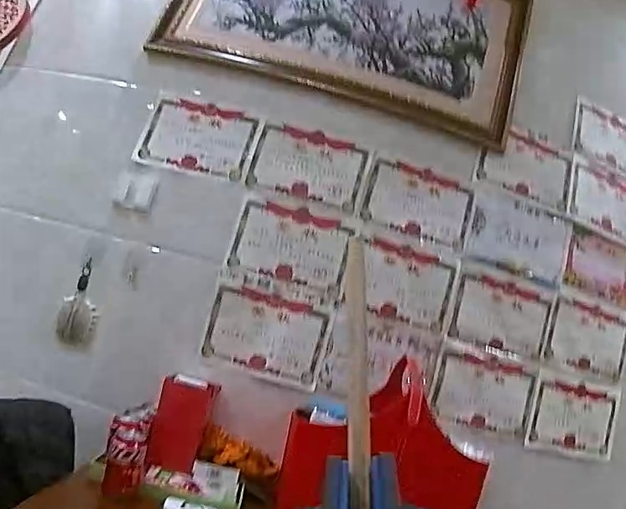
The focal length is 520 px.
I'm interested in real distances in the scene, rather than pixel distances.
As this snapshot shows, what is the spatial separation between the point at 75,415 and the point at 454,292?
0.966 meters

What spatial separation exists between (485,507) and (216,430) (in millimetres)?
694

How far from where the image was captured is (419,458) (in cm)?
94.1

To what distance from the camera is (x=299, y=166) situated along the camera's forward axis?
1248 mm

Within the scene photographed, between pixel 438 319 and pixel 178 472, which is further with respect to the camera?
pixel 438 319

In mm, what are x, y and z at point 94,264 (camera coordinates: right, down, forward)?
(-527, 8, 1175)

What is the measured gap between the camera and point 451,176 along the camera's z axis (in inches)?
50.11

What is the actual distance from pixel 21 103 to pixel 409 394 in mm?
1250

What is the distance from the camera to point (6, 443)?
0.697 m

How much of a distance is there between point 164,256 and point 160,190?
0.539 ft

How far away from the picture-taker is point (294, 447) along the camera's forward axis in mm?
968

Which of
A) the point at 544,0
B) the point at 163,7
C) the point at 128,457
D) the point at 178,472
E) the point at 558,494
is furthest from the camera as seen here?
the point at 544,0

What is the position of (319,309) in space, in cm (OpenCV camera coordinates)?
(1.4, 12.7, 119.2)

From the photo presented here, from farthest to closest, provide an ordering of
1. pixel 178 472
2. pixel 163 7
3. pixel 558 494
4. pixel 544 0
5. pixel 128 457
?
pixel 544 0 → pixel 163 7 → pixel 558 494 → pixel 178 472 → pixel 128 457

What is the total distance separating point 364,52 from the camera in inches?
51.32

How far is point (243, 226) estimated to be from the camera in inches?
47.79

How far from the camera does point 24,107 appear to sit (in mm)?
1232

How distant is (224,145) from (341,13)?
498 mm

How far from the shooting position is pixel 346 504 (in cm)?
9.3

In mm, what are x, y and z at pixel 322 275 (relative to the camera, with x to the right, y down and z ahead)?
(22, 48, 1207)

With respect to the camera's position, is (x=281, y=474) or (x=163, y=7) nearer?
(x=281, y=474)

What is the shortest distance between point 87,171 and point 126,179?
0.365 ft

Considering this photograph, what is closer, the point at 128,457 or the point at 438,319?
the point at 128,457
